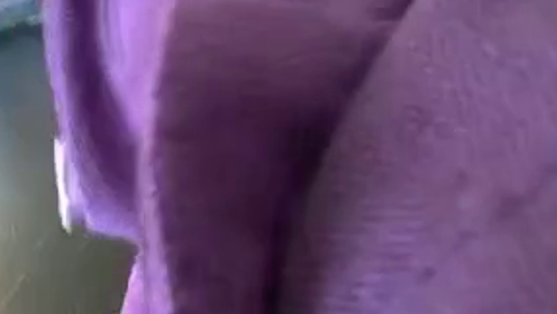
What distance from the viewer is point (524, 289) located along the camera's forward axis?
0.178ft

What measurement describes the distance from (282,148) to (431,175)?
0.016 m

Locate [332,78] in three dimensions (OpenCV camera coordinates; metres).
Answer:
(0.006, -0.009, 0.071)

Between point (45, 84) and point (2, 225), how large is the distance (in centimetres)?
9.3

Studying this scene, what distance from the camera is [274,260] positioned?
67 millimetres

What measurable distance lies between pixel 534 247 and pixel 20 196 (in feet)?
0.774

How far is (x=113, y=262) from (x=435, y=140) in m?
0.169

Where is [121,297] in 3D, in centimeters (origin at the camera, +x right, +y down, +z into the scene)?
(-5.1, 4.6, 20.0)

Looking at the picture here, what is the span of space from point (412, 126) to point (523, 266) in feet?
0.057

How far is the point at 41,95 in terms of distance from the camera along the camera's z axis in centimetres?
30.3

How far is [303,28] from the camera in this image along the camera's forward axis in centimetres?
7.1

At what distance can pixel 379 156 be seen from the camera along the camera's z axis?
2.57 inches

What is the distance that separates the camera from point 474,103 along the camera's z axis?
0.064 metres

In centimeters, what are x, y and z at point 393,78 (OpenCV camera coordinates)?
(1.2, -0.8, 6.8)

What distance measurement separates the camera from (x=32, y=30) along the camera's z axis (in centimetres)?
35.6

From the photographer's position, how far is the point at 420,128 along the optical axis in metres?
0.065

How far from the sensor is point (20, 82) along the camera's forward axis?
320 mm

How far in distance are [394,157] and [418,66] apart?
11 mm
